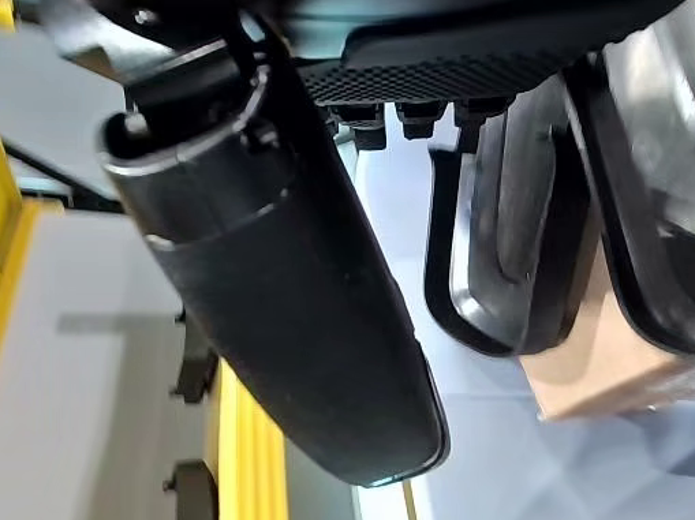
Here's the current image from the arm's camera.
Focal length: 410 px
What's the distance to the spot at pixel x=396, y=445 from the camera position in inches? Round it. Answer in JSON. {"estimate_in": 3}
How far does the camera sit from the spot at pixel x=321, y=381 in inches? Round it. Answer in JSON. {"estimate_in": 3}
whats closer to the camera the spot at pixel x=494, y=392 or the spot at pixel x=344, y=258
Answer in JSON. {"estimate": "spot at pixel x=344, y=258"}
Depth to the spot at pixel x=313, y=441, please. In inches, please. Round it. Answer in JSON. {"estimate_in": 3}
What's the depth to the spot at pixel x=251, y=386 in inches? Round it. Answer in JSON. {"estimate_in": 3}
